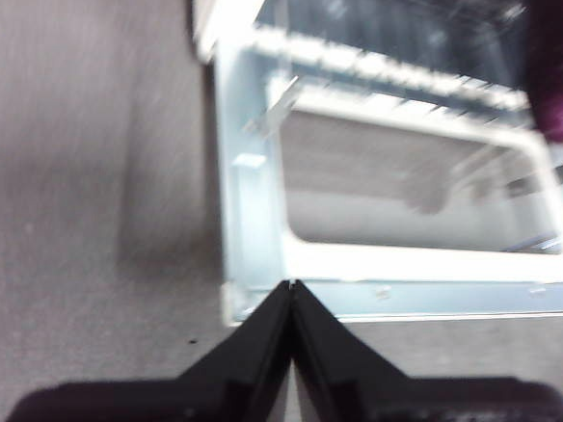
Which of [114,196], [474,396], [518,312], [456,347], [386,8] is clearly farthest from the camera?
[386,8]

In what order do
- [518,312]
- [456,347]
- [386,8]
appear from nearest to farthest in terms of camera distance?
1. [518,312]
2. [456,347]
3. [386,8]

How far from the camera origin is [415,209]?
330mm

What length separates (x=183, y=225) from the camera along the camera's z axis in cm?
25.7

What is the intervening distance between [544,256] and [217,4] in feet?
0.889

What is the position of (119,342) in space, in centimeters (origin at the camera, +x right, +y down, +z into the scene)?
(-8.2, 6.6, 22.4)

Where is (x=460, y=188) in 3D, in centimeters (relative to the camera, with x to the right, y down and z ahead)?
(14.7, -1.9, 35.7)

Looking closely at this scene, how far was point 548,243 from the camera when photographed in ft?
1.101

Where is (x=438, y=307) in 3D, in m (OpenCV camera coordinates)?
(0.090, 0.056, 0.250)

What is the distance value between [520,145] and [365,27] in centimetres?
15.6

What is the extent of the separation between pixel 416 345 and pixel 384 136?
15.8cm

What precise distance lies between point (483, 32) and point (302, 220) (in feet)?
0.825

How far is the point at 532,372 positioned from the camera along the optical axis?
320mm

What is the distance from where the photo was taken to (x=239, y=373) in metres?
0.081

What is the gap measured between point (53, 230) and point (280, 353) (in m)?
0.176

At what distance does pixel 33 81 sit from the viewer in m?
0.253

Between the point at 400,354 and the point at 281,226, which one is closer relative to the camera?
the point at 281,226

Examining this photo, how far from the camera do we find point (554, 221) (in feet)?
1.080

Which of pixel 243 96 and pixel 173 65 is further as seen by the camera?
pixel 173 65

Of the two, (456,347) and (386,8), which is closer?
(456,347)

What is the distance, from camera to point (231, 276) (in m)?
0.206

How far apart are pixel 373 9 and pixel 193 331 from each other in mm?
266

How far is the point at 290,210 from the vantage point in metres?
0.288
